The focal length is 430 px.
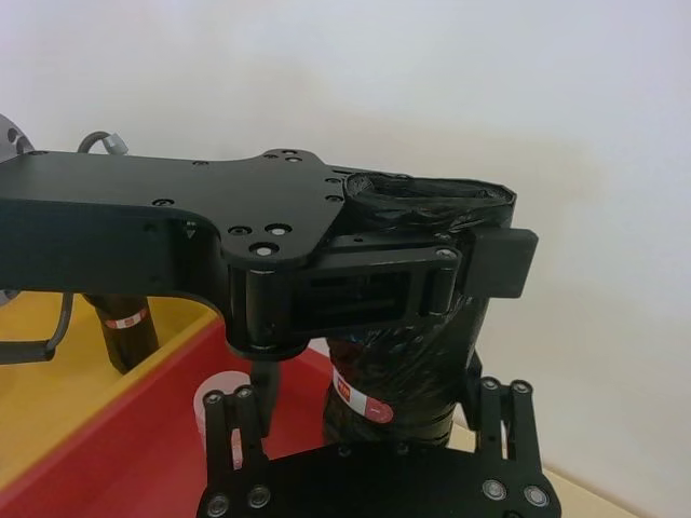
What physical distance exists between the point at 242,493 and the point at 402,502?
0.037 m

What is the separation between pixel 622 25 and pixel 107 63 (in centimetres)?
36.3

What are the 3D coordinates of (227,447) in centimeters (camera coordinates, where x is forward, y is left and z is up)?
(12.8, 3.6, -5.7)

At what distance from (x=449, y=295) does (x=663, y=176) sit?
15.2 cm

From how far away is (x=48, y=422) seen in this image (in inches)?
14.68

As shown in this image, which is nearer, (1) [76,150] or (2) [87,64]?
(2) [87,64]

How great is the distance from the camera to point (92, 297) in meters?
0.349

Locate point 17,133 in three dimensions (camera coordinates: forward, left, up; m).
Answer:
(0.128, 0.100, 0.038)

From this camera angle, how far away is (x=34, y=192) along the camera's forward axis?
0.321ft

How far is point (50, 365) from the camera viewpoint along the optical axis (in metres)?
0.417

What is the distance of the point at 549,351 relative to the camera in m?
0.267

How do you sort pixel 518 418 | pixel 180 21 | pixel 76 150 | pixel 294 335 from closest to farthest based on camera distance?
pixel 294 335
pixel 518 418
pixel 180 21
pixel 76 150

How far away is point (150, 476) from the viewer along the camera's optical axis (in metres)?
0.342

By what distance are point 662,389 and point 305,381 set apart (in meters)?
0.266

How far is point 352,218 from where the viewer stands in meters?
0.110

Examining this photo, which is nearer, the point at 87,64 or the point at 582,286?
the point at 582,286

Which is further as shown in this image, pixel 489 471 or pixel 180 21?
pixel 180 21

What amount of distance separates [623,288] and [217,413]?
0.698 ft

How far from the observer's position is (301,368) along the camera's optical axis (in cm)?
38.1

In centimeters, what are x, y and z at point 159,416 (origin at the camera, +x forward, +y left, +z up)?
(35.8, 16.0, -13.4)

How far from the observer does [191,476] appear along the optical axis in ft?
1.134

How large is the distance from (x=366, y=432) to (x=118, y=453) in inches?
11.01

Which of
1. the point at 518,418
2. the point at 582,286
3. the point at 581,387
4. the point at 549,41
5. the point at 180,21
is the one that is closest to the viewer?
the point at 518,418
